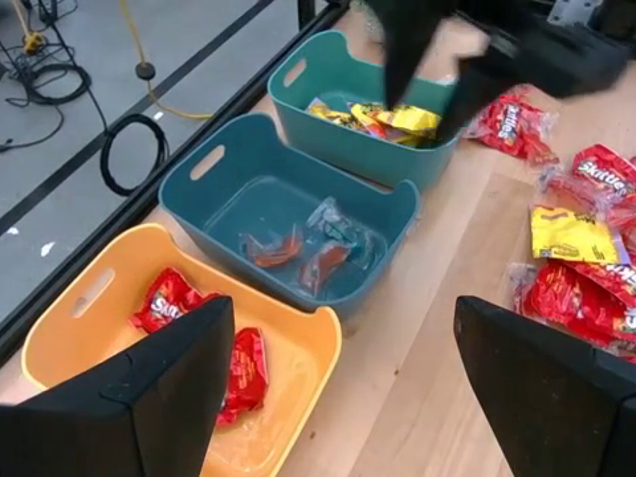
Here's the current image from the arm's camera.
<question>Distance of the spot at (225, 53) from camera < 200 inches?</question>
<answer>yes</answer>
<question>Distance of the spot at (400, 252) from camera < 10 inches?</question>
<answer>no</answer>
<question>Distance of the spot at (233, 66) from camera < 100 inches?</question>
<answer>yes</answer>
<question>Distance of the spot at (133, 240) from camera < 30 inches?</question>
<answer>yes</answer>
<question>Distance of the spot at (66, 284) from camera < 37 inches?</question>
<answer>yes</answer>
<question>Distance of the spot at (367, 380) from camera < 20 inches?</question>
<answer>yes</answer>
